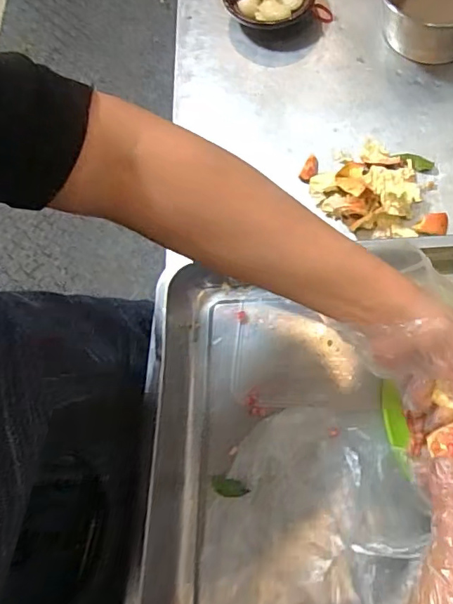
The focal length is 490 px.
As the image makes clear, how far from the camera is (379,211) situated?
49.3 cm

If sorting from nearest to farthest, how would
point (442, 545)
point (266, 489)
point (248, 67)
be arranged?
point (442, 545) → point (266, 489) → point (248, 67)

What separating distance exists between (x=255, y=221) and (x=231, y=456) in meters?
0.267

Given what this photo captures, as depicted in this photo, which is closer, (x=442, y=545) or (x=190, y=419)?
(x=442, y=545)

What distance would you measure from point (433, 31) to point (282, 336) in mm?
381

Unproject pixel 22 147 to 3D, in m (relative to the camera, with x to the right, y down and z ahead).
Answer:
(-0.108, -0.089, 0.291)

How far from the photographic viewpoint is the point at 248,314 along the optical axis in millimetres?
524

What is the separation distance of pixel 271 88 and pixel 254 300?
0.903 ft

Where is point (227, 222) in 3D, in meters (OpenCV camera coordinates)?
(0.003, -0.051, 0.307)

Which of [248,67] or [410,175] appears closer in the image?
[410,175]

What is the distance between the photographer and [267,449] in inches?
19.18

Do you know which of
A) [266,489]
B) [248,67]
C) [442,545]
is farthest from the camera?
[248,67]

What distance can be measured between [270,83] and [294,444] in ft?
1.373

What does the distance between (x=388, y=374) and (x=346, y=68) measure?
1.350 ft

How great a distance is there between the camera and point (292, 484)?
18.94 inches

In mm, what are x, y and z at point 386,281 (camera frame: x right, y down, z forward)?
(109, -15, 321)

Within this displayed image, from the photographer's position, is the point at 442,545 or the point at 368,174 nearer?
the point at 442,545

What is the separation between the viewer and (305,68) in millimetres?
582

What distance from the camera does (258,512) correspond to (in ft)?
1.594

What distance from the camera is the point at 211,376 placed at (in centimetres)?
52.3

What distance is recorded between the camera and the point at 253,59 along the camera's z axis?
603 mm

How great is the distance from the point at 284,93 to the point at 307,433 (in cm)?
39.4

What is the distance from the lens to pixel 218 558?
46.8cm
